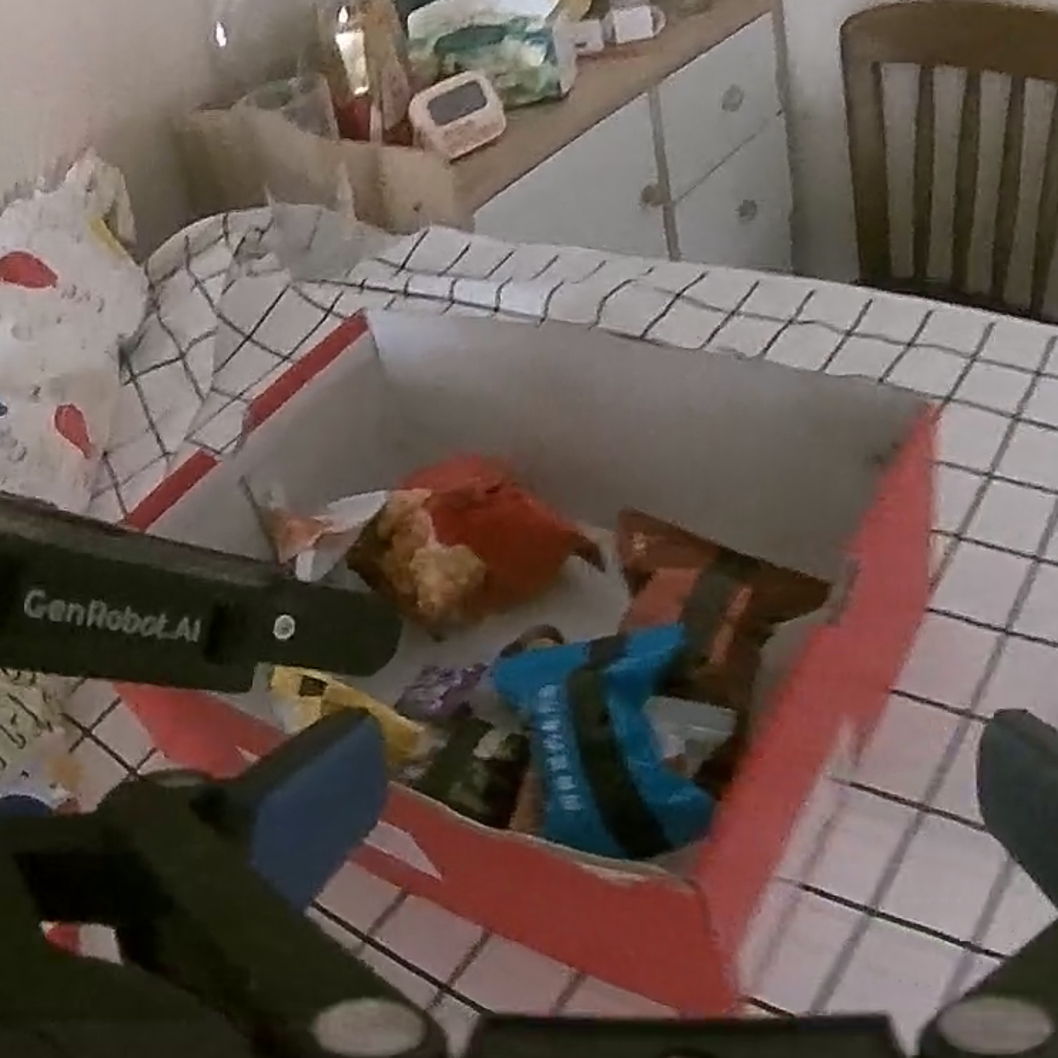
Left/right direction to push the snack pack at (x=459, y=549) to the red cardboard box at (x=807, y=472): right.
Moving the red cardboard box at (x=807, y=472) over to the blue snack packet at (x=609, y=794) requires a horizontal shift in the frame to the left.
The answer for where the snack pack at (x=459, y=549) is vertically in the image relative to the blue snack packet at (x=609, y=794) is up.
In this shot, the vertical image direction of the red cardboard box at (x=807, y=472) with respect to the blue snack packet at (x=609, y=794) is up.
